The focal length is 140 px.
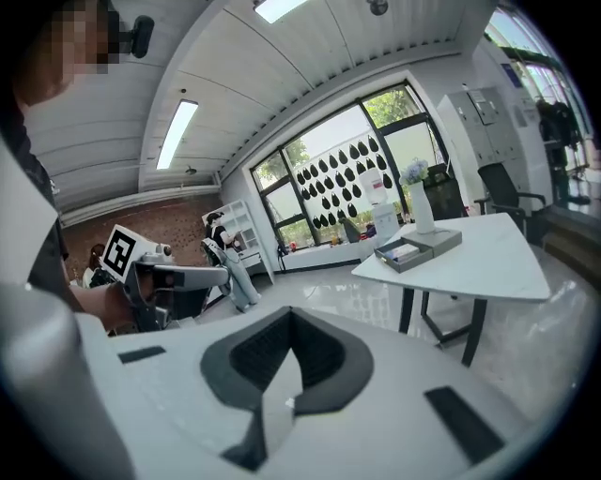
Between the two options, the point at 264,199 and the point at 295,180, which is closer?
the point at 295,180

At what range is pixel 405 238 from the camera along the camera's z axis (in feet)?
1.96

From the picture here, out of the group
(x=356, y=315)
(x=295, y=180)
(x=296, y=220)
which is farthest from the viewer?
(x=296, y=220)

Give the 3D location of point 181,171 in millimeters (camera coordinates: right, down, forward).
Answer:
(-2286, -1406, 2277)

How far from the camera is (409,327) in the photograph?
2.641ft

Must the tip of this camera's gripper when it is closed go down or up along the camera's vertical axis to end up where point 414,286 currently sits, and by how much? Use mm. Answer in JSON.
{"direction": "down", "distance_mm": 94}

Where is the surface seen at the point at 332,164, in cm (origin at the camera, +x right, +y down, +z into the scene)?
(68.8, -133.4, 228.8)

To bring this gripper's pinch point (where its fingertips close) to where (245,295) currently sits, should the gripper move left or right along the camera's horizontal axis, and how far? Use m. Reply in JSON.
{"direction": "left", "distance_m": 0.788}

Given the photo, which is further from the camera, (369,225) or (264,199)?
(264,199)

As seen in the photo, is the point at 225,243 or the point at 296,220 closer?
the point at 225,243

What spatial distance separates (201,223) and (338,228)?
3033 mm

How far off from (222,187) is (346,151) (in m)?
3.08

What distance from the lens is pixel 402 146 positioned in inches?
65.24

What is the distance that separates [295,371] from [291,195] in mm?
2832

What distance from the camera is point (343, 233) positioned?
2.39 meters

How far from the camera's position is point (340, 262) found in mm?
2464

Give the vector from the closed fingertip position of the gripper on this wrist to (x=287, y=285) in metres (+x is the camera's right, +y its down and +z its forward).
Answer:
(-0.105, 0.781, 2.404)

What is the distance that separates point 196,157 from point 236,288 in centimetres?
252.6

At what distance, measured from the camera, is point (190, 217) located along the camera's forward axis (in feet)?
9.05

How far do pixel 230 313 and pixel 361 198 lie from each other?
293.5cm

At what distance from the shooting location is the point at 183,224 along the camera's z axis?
259.8 centimetres

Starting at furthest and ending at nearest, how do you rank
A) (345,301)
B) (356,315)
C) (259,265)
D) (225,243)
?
(259,265)
(225,243)
(345,301)
(356,315)

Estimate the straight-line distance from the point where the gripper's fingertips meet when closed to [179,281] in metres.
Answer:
0.14

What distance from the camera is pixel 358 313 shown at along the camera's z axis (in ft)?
4.10

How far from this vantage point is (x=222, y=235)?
211.1 cm

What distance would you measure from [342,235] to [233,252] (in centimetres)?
184.4

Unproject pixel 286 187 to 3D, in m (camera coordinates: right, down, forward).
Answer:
(-0.150, -1.099, 2.894)
